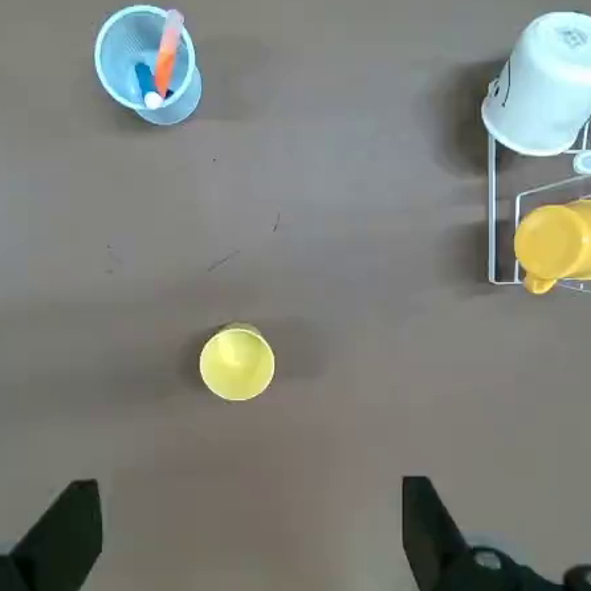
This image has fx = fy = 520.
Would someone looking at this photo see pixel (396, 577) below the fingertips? Yes.
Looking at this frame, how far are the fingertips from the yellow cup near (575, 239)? The gap is 0.387 meters.
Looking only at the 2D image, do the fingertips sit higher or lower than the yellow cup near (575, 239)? The fingertips are lower in the 2D image.
